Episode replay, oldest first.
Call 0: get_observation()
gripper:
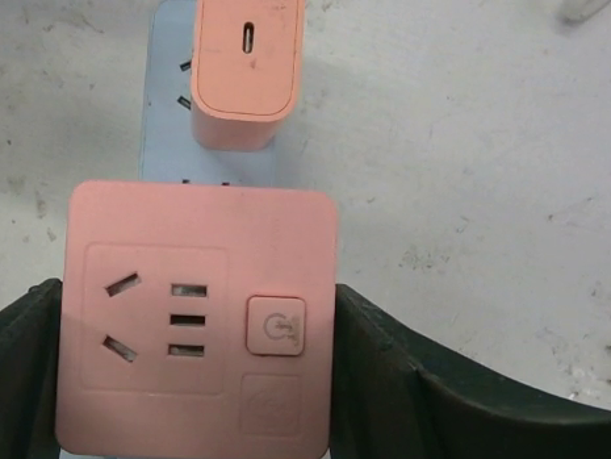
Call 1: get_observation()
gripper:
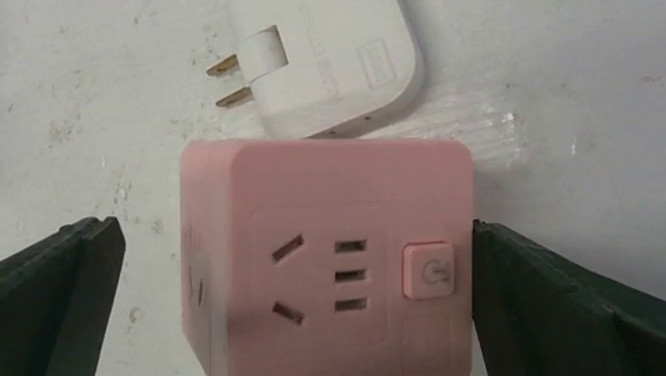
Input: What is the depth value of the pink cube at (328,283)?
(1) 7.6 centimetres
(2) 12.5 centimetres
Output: (2)
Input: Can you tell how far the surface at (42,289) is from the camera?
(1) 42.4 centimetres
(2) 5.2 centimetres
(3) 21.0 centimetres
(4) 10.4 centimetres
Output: (4)
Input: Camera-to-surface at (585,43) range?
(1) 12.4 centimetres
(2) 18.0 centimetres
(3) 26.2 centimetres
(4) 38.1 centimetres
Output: (2)
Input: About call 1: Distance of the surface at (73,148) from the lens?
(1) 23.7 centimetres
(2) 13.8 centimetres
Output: (1)
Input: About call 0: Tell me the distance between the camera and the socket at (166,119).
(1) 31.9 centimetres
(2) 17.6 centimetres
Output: (2)
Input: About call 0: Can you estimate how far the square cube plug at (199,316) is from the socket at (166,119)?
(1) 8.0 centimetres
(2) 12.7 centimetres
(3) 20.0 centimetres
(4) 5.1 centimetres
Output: (1)
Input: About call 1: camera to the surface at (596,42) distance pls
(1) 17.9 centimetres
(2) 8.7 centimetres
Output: (1)
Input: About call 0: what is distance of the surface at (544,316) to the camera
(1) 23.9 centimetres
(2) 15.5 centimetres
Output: (1)
